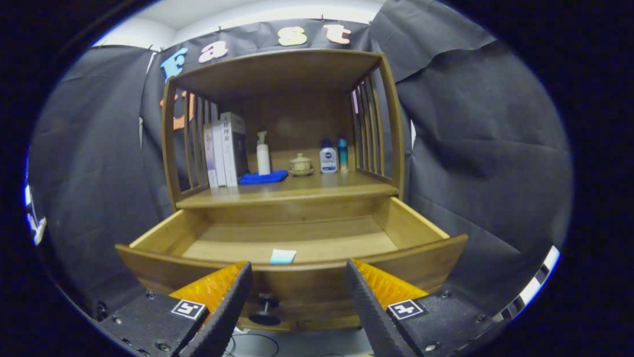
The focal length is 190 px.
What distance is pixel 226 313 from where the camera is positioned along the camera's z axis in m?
0.063

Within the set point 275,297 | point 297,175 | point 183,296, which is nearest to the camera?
point 183,296

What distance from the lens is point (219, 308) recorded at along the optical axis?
62 millimetres

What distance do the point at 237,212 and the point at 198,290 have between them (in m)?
0.435

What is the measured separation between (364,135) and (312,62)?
321mm

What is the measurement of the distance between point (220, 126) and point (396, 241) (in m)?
0.635

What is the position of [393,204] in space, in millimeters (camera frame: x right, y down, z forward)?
(169, 64, 382)

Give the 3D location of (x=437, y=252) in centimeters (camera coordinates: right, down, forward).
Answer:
(13.5, 8.9, 15.5)

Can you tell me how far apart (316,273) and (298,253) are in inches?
9.08

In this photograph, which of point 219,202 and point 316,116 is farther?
point 316,116

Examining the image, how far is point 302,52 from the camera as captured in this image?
346mm

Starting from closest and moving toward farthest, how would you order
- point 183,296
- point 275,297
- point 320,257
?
point 183,296 < point 275,297 < point 320,257

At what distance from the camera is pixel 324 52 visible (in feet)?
1.153

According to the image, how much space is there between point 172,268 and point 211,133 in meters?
0.532

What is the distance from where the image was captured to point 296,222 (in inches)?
19.58

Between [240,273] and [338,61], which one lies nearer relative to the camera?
[240,273]

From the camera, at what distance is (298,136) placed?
718 mm

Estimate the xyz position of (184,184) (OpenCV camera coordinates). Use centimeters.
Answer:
(-78.4, 3.0, 89.6)

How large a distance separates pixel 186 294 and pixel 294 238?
36.4 centimetres

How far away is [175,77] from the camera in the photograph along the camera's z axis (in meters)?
0.313

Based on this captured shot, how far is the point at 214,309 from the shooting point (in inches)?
2.37

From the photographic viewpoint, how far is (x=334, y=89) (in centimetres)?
65.2

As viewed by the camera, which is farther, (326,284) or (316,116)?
(316,116)
